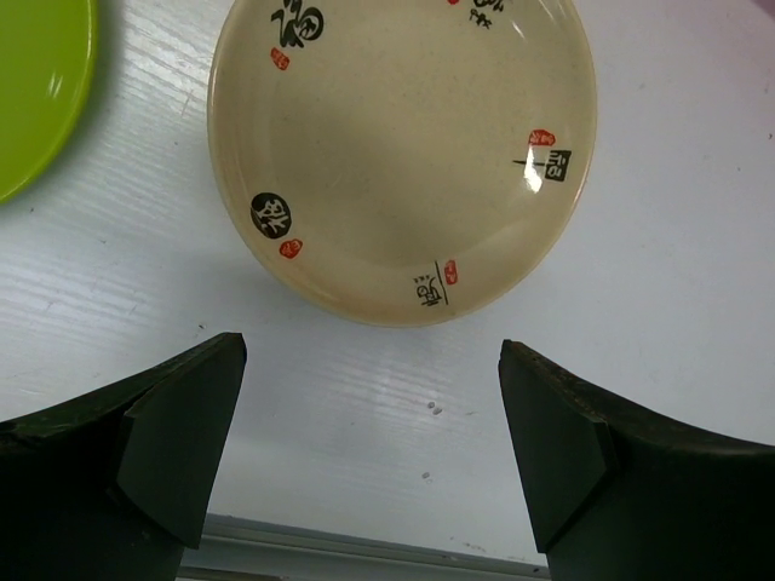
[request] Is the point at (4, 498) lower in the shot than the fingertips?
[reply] yes
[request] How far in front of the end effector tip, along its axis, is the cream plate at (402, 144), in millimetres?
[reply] approx. 83 millimetres
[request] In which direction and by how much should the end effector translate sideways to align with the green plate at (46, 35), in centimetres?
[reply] left 9.8 centimetres
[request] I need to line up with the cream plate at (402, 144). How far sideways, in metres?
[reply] right 0.011 metres
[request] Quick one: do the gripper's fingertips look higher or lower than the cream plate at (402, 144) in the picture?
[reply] lower
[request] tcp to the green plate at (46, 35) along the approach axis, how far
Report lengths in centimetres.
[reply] approx. 6.8 centimetres
